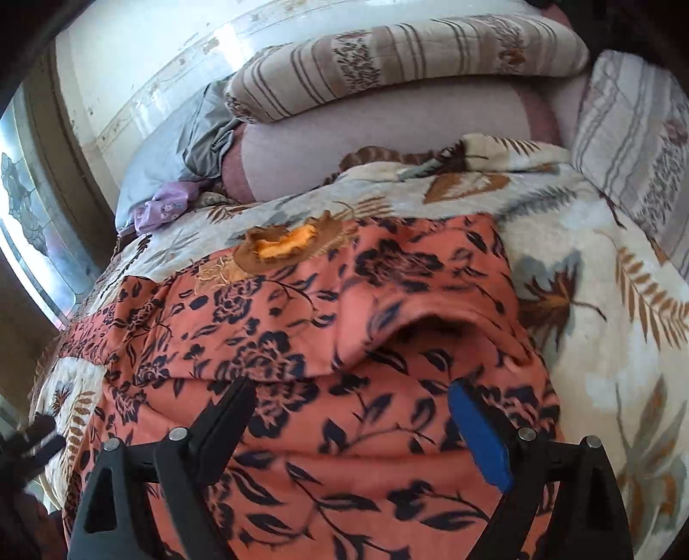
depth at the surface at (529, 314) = 17 cm
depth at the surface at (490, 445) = 7 cm
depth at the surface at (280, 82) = 32 cm
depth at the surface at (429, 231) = 25 cm
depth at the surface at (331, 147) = 44 cm
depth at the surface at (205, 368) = 21 cm
